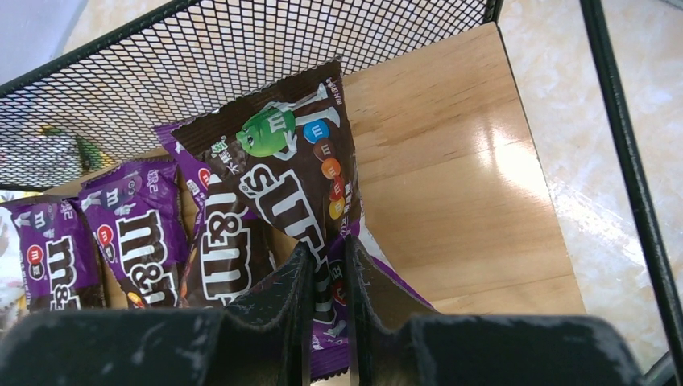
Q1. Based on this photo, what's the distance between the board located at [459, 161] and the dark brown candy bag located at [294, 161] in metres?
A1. approximately 0.079 m

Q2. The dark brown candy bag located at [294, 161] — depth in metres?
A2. approximately 0.117 m

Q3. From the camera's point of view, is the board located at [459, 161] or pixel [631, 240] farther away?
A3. pixel [631, 240]

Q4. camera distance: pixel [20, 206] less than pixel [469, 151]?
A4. no

